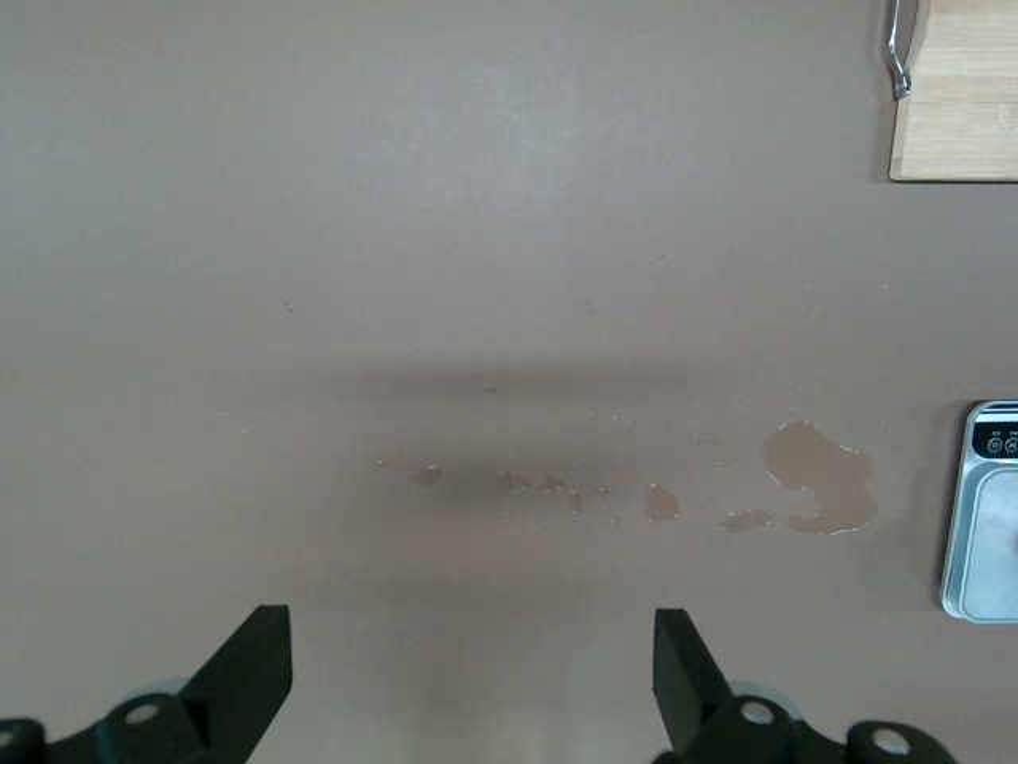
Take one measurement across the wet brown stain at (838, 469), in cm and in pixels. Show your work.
Physical size ≈ 6.9 cm
Endpoints: (793, 489), (867, 458)
Apparent size = √((867 − 793)² + (489 − 458)²) = 80 px
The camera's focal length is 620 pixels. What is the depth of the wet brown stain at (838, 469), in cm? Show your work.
Depth = focal length × physical size ÷ apparent size = 620 × 6.9 ÷ 80 = 53.5 cm
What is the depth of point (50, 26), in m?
0.459
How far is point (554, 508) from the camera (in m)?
0.552
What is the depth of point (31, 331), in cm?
51.5
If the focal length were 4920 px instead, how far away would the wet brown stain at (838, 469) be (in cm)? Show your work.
Depth = focal length × physical size ÷ apparent size = 4920 × 6.9 ÷ 80 = 424.4 cm
